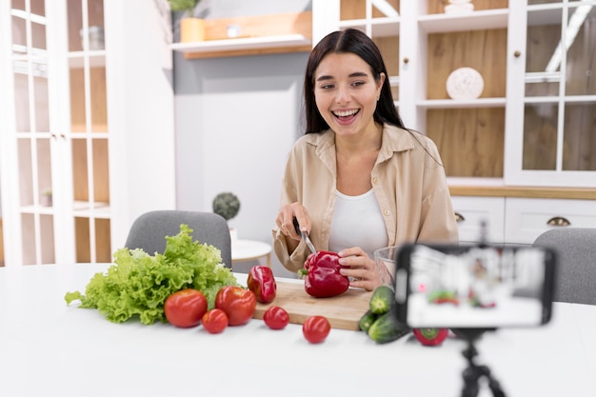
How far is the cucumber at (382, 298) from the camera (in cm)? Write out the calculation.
Endpoints: (381, 285), (381, 314)
True span: about 5.4 cm
Apparent span = 314 - 285 = 29 px
Focal length: about 540 px
Depth = focal length * true span / apparent span = 540 * 5.4 / 29 = 100.6 cm
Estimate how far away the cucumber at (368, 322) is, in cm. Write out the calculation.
Endpoints: (373, 312), (360, 330)
True span: about 4.2 cm
Apparent span = sqrt((373 - 360)^2 + (330 - 312)^2) = 22 px
Depth = focal length * true span / apparent span = 540 * 4.2 / 22 = 103.1 cm
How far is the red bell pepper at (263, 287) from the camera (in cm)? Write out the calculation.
Endpoints: (261, 265), (261, 303)
True span: about 8.4 cm
Apparent span = 303 - 265 = 38 px
Depth = focal length * true span / apparent span = 540 * 8.4 / 38 = 119.4 cm
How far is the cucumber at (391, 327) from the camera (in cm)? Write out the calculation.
Endpoints: (368, 336), (394, 313)
True span: about 6.2 cm
Apparent span = sqrt((394 - 368)^2 + (336 - 313)^2) = 35 px
Depth = focal length * true span / apparent span = 540 * 6.2 / 35 = 95.7 cm
